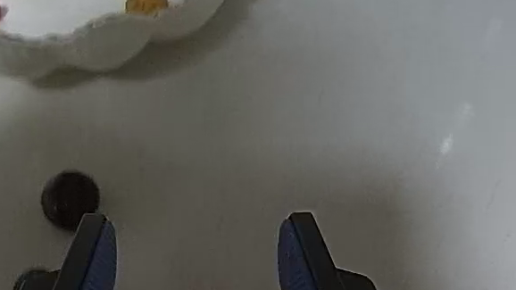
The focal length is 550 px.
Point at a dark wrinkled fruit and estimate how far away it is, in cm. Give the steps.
Pixel: (71, 193)
Opposite edges: (46, 218), (92, 179)
Apparent span = sqrt((92 - 46)^2 + (218 - 179)^2) = 60 px
Actual span: about 2.9 cm
Distance from the camera = focal length * actual span / apparent span = 550 * 2.9 / 60 = 26.6 cm
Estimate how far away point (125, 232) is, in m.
0.253
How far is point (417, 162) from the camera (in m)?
0.275
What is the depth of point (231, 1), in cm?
38.4
